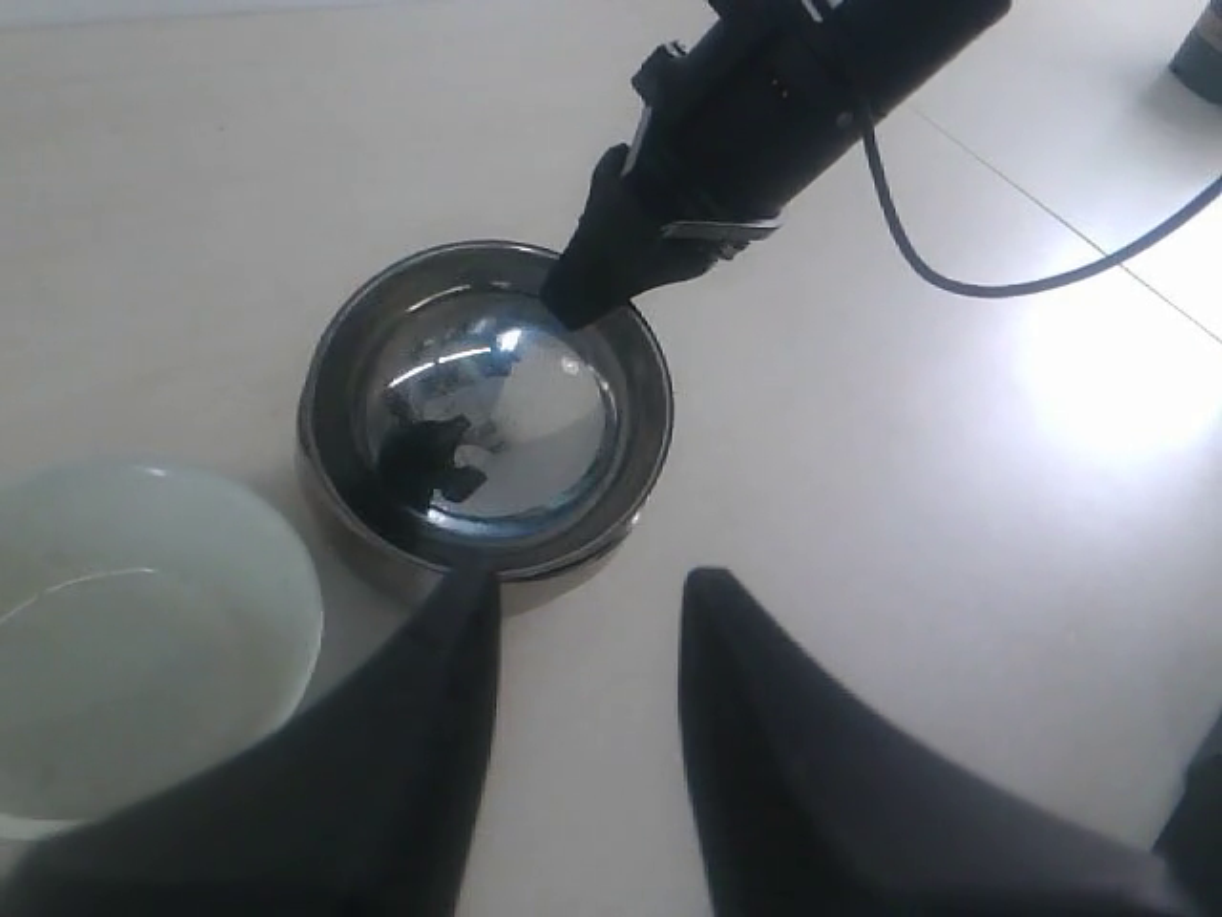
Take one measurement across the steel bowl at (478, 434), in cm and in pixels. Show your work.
Physical size: about 14.1 cm
Opposite edges: (306, 385), (671, 432)
Size in pixels = sqrt((671 - 306)^2 + (432 - 385)^2) = 368 px
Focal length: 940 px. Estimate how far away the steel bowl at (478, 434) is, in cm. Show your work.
Depth = focal length * physical size / size in pixels = 940 * 14.1 / 368 = 36.0 cm
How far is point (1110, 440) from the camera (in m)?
0.607
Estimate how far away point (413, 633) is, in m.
0.095
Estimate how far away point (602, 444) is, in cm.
38.8
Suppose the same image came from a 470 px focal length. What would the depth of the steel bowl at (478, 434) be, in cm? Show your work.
Depth = focal length * physical size / size in pixels = 470 * 14.1 / 368 = 18.0 cm
